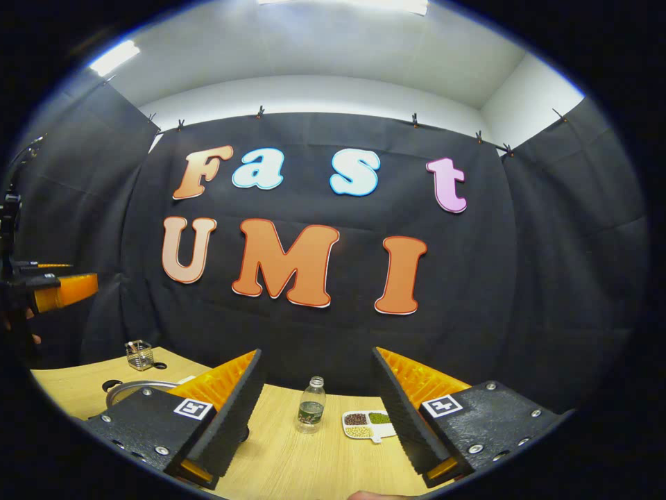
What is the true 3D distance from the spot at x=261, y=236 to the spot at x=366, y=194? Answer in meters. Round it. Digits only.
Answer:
0.42
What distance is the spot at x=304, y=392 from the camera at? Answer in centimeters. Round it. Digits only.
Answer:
39
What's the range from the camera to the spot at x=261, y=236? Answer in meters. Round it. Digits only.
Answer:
0.74
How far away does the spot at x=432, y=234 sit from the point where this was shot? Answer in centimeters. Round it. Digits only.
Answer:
77
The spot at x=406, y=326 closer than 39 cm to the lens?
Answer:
No.
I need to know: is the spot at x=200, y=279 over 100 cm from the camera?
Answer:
No.
